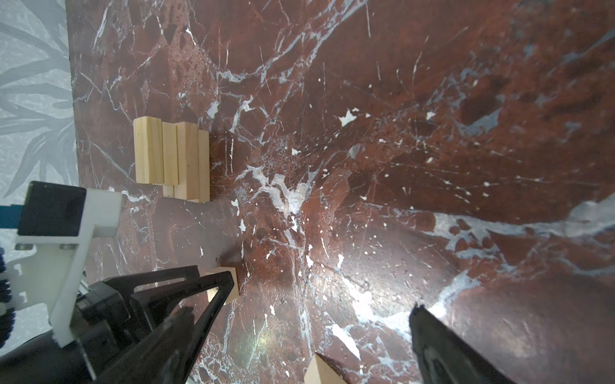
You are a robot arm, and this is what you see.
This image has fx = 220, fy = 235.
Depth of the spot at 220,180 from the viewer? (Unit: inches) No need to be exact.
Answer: approximately 9 inches
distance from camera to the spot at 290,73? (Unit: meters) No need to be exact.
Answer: approximately 0.18 meters
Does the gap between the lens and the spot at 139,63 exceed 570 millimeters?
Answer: nope
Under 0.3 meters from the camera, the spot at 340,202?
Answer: yep
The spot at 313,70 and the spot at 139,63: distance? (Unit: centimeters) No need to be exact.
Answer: approximately 31 centimeters
